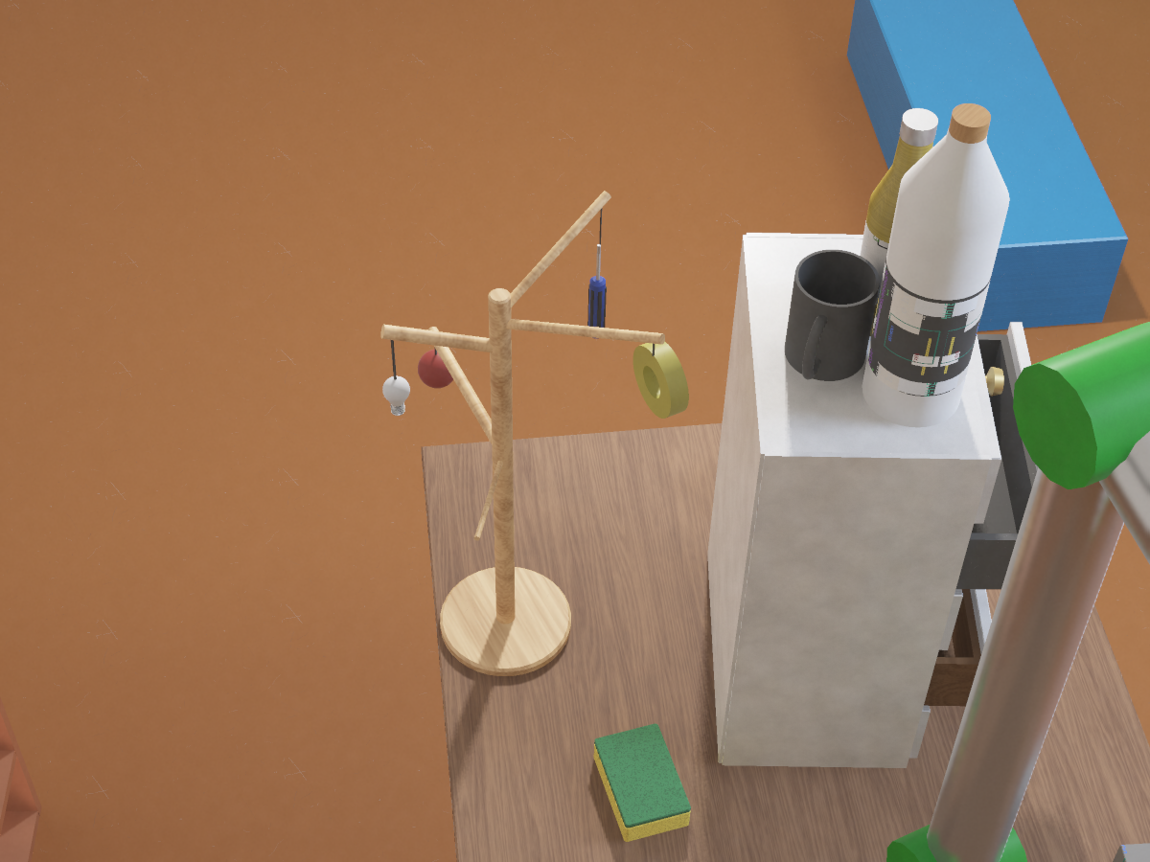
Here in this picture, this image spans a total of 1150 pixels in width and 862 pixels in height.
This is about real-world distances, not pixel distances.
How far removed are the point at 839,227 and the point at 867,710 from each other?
1.969 meters

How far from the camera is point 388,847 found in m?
2.761

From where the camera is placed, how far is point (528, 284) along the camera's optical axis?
173.5 centimetres

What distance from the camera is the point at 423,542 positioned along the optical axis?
3.156 m

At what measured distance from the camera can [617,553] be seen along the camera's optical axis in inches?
85.35

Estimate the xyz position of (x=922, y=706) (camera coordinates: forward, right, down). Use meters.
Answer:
(1.889, 0.356, 0.282)

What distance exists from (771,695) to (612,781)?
0.628 feet

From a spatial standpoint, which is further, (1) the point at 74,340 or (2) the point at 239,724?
(1) the point at 74,340

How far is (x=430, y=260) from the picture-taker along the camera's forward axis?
3.636 meters

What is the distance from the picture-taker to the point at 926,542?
169.3 centimetres

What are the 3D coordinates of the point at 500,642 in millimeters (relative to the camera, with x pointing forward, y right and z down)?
(2062, -83, 236)

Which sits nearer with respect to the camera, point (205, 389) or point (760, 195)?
point (205, 389)

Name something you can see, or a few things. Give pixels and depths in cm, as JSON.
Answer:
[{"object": "ball", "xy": [433, 371], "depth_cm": 198.6}]

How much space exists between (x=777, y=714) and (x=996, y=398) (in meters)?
0.395

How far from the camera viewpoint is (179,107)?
155.42 inches

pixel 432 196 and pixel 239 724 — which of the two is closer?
pixel 239 724

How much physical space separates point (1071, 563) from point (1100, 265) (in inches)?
88.17

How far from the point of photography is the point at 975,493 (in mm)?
1641
